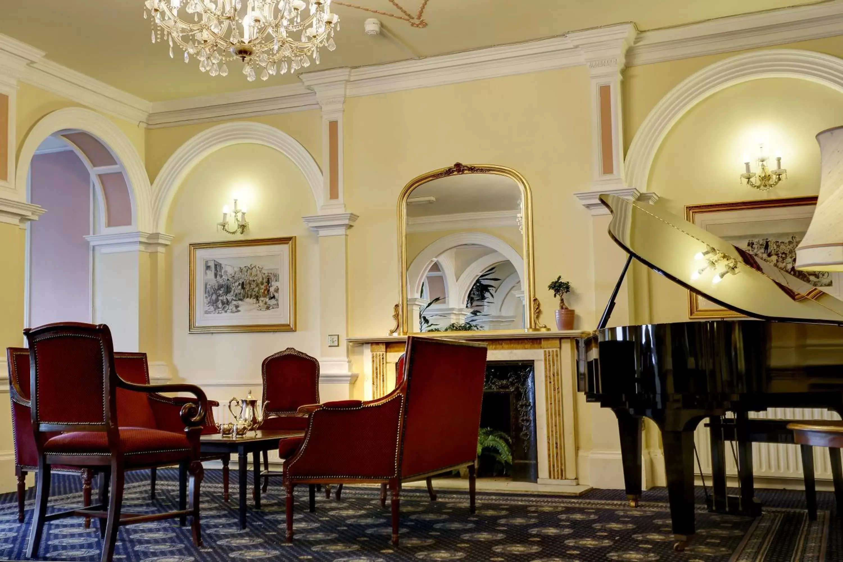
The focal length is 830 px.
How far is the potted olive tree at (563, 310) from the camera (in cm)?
596.9
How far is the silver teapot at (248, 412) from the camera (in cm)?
483.2
